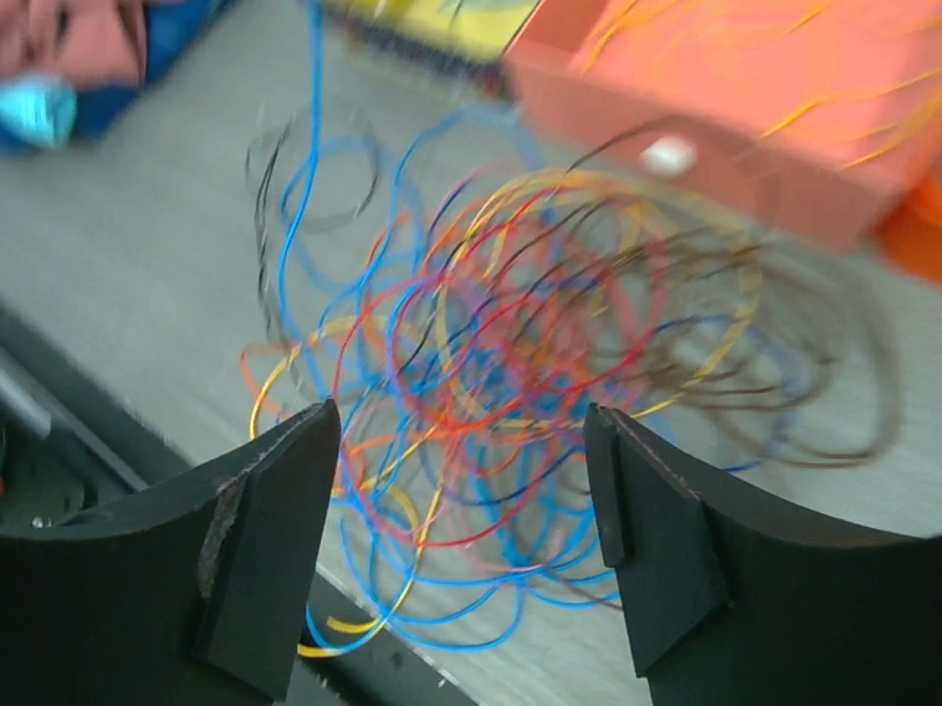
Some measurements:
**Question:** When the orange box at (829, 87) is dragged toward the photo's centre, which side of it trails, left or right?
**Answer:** right

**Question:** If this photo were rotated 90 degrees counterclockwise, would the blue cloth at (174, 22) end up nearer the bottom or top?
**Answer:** bottom

